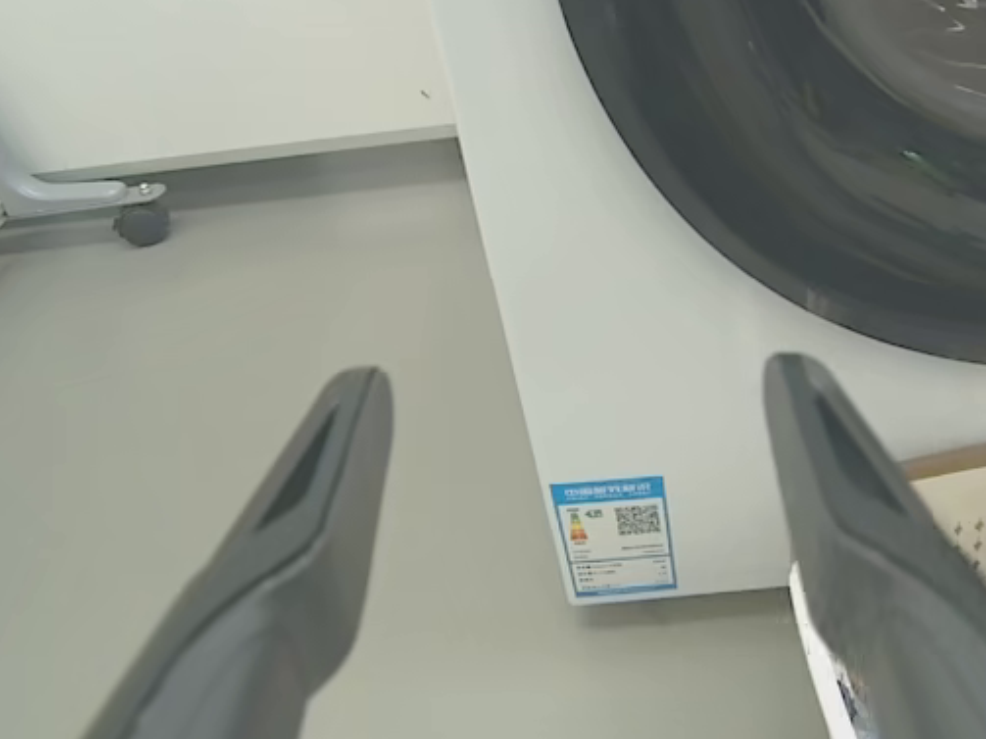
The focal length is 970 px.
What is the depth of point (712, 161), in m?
0.408
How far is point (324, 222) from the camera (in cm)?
109.7
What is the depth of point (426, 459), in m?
0.766
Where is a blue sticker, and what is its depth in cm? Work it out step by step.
Pixel: (612, 512)
Edges: (561, 542), (669, 532)
Apparent span = √((669 - 561)² + (542 - 532)²) = 108 px
Actual span ≈ 6.3 cm
Distance from the camera = focal length · actual span / apparent span = 970 · 6.3 / 108 = 56.6 cm
